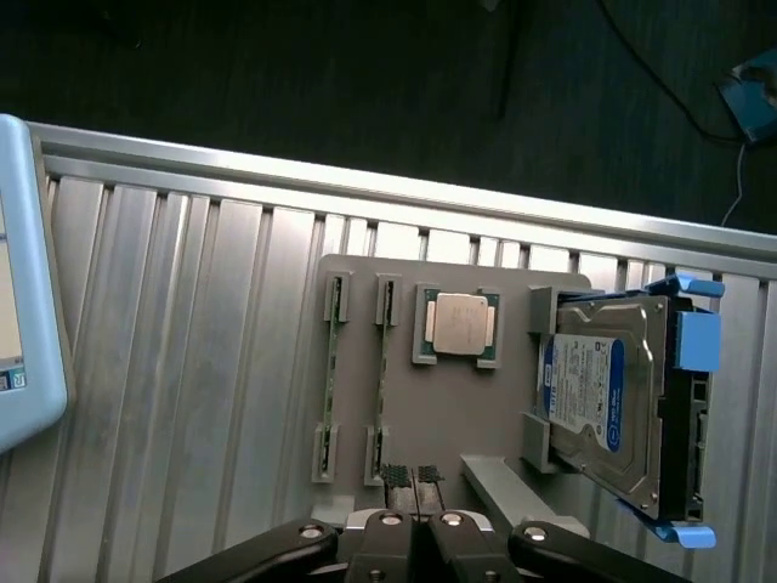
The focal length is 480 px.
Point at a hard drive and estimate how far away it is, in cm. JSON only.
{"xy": [624, 412], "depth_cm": 24.0}
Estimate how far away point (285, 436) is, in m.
0.351
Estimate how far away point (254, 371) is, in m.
0.353
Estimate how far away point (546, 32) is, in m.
1.293
